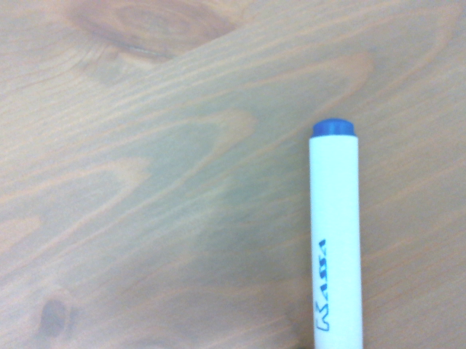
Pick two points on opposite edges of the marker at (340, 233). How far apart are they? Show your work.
True size ≈ 1.4 cm
Endpoints: (311, 234), (360, 233)
Apparent size = √((360 − 311)² + (234 − 233)²) = 49 px
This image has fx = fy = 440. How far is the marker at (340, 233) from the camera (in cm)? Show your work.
Distance = focal length × true size ÷ apparent size = 440 × 1.4 ÷ 49 = 12.6 cm
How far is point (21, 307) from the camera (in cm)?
14.3
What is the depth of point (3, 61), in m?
0.150
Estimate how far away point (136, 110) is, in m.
0.150
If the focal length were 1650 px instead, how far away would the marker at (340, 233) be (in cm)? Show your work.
Distance = focal length × true size ÷ apparent size = 1650 × 1.4 ÷ 49 = 47.1 cm
